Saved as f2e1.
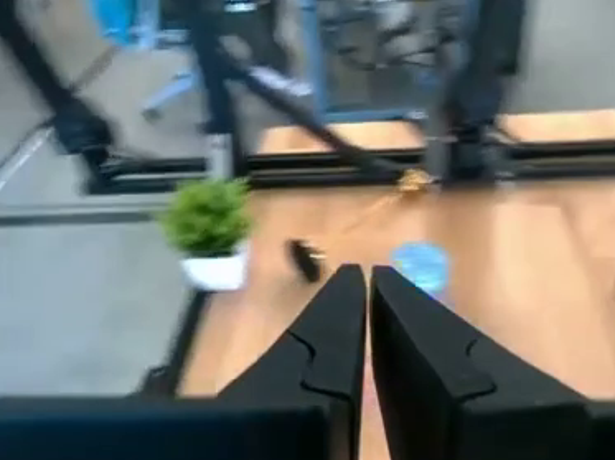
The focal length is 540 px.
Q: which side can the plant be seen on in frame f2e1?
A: left
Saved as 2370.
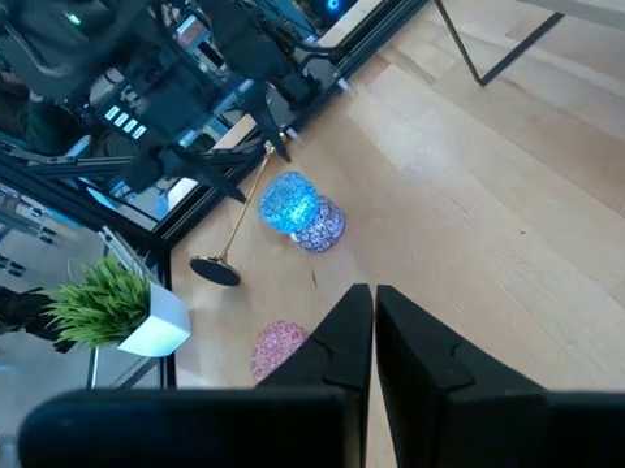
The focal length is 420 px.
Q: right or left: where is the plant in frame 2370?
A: left
